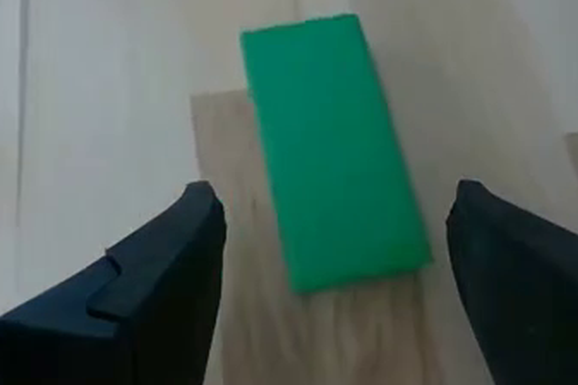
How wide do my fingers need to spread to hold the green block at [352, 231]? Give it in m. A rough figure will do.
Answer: 0.03 m
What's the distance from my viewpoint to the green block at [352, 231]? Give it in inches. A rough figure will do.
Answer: 5 in
